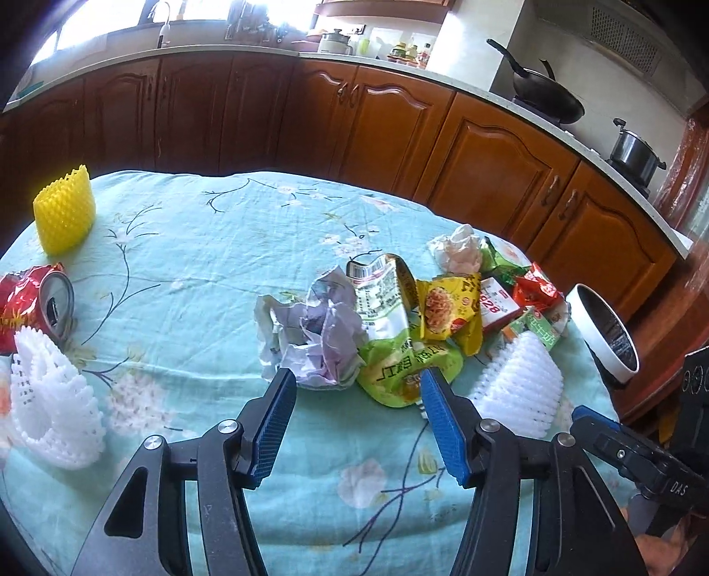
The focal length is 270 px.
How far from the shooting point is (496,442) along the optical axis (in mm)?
68

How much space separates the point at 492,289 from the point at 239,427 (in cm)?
28.9

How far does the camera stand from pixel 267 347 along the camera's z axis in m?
0.185

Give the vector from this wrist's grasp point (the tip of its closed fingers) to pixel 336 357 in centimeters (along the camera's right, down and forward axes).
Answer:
(-1.4, -0.2, 4.0)

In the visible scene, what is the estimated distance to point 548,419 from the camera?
159 mm

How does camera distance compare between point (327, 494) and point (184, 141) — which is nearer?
point (327, 494)

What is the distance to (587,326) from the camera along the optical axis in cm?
32.4

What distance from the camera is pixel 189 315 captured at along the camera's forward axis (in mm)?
204

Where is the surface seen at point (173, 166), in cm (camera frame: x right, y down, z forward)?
(-85.7, -63.2, 98.1)

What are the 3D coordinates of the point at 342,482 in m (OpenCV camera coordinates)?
(-0.010, 0.114, 0.153)

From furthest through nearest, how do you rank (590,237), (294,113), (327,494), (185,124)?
1. (294,113)
2. (185,124)
3. (590,237)
4. (327,494)

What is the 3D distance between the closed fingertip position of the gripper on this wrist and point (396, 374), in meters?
0.079

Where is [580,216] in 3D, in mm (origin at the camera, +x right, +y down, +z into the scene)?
(703, -276, 657)

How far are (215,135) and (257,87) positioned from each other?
0.315 meters

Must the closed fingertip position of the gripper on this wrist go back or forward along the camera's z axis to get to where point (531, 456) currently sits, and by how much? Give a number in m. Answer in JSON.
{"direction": "back", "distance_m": 0.066}

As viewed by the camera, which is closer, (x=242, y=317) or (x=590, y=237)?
(x=242, y=317)

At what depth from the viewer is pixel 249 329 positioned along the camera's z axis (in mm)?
214

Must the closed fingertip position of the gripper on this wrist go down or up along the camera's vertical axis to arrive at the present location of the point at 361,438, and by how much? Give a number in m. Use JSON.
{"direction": "down", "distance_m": 0.058}

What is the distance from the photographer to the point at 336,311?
6.75 inches

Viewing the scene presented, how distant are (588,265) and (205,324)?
1.024 metres

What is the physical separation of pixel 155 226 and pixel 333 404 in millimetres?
285

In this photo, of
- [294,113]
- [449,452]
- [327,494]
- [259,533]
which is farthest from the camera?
[294,113]

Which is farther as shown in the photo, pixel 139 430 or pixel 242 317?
pixel 242 317

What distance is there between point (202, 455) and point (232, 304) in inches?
7.14

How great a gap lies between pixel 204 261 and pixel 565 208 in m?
0.955

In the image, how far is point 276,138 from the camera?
1.311 meters

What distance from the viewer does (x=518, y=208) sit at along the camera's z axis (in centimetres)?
79.3
